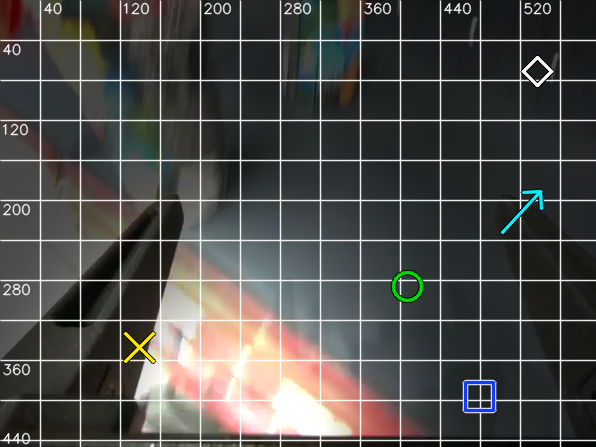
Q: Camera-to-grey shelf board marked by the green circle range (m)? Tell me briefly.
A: 0.26 metres or so.
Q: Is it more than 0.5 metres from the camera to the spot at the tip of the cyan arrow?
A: No.
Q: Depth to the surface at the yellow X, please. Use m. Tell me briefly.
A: Roughly 0.09 metres.
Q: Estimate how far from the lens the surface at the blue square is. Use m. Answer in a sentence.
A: The surface at the blue square sits about 0.22 metres away.
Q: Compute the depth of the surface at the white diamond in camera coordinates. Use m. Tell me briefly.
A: 0.34 metres, roughly.
